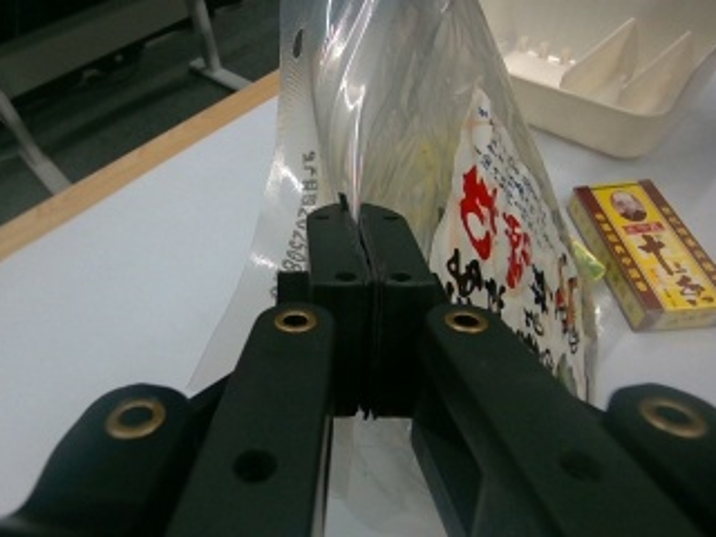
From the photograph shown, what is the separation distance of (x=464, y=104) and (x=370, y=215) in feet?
0.188

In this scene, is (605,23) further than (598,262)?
Yes

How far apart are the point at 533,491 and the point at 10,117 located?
5.939 feet

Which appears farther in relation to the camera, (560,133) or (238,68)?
(238,68)

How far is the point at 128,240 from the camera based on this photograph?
40.0cm

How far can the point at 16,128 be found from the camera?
1.436 metres

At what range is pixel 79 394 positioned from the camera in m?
0.306

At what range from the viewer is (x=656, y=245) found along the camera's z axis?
0.347 m

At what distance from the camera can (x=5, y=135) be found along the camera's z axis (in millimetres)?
1712

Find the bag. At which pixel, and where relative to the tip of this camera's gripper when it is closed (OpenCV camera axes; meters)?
(473, 211), offset (0.035, -0.011, 0.028)

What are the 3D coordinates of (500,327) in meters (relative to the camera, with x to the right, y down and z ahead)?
(0.022, 0.009, 0.078)

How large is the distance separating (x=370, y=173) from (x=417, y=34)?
0.146 ft

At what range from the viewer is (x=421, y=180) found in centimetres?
13.7

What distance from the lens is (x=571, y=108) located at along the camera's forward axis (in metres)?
0.434

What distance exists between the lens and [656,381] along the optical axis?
0.306 metres

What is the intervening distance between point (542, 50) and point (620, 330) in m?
0.366

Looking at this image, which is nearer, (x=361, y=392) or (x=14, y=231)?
(x=361, y=392)

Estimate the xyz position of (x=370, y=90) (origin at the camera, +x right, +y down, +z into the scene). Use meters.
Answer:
(0.003, -0.049, 0.135)
